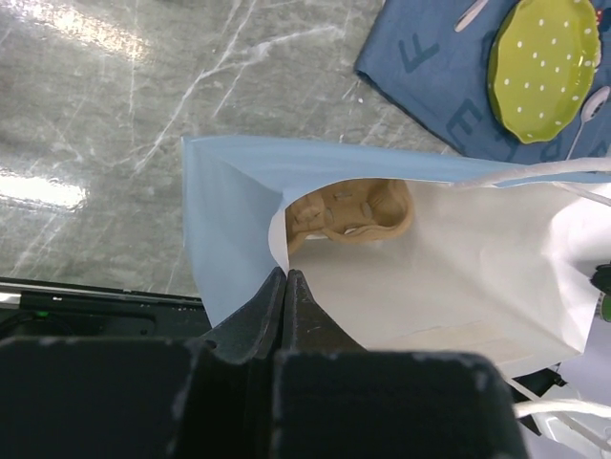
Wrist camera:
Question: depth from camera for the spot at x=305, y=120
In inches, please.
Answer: 15.6 in

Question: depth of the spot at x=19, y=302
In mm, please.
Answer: 335 mm

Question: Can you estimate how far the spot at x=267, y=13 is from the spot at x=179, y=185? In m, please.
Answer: 0.184 m

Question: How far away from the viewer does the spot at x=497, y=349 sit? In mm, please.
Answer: 242 mm

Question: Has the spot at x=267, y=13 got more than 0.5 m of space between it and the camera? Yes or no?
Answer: No

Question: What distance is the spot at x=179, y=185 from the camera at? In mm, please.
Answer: 364 mm

